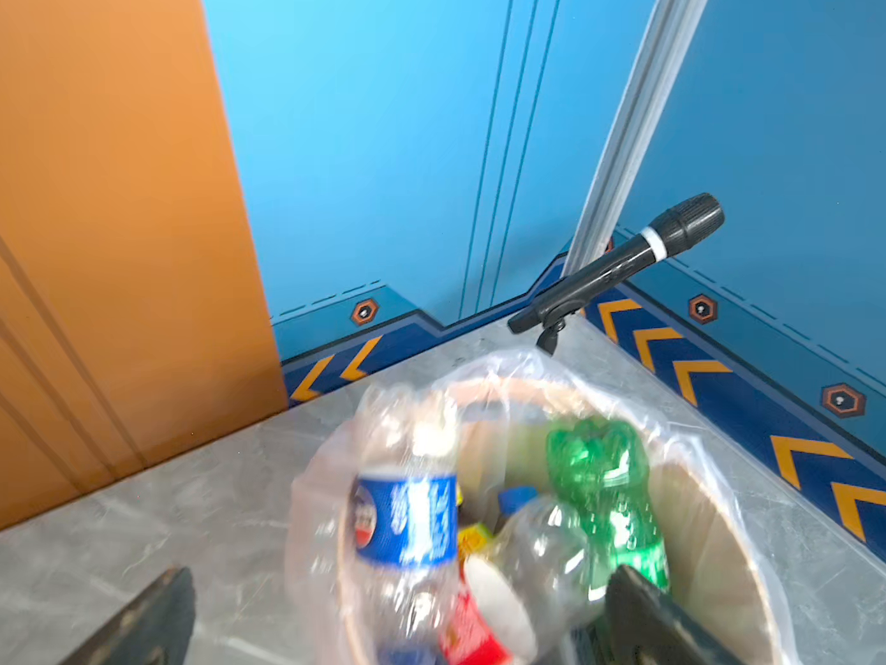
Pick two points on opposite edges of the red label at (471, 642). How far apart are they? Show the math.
Physical size ≈ 2.8 cm
Opposite edges: (447, 659), (490, 630)
Apparent size = √((490 − 447)² + (659 − 630)²) = 52 px
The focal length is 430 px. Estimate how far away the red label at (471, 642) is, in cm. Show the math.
Distance from the camera = focal length × physical size ÷ apparent size = 430 × 2.8 ÷ 52 = 23.2 cm
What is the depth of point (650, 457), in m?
0.281
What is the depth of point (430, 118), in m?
0.501
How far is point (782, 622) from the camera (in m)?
0.215
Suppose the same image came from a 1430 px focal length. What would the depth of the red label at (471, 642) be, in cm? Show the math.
Distance from the camera = focal length × physical size ÷ apparent size = 1430 × 2.8 ÷ 52 = 77.0 cm
